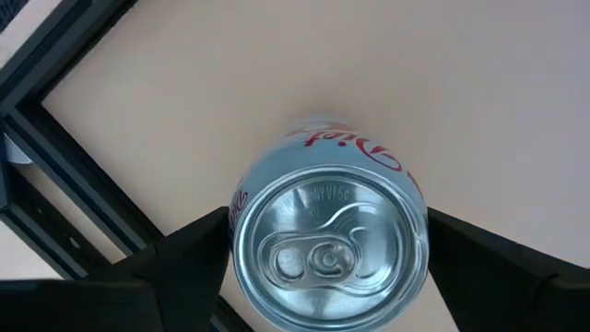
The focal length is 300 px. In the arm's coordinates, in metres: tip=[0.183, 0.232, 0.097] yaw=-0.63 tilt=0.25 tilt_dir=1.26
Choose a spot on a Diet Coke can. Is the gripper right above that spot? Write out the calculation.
Diet Coke can: at (327, 243)
Spot straight below the gripper: (325, 221)
Error right in the image ~ 0.001 m
Error up in the image ~ 0.002 m
Image right, in the arm's axes = (cos(yaw), sin(yaw)) = (cos(-0.63), sin(-0.63)) = (0.808, -0.589)
Image up, in the arm's axes = (-sin(yaw), cos(yaw)) = (0.589, 0.808)
Move = error right * image right + error up * image up = 0.001 * (0.808, -0.589) + 0.002 * (0.589, 0.808) = (0.002, 0.001) m
Goal = tip + move = (0.183, 0.232) + (0.002, 0.001) = (0.185, 0.233) m
Distance to move = sqrt(0.002**2 + 0.001**2) = 0.002 m
Lined up (within 0.02 m)? 0.002 < 0.02, so yes
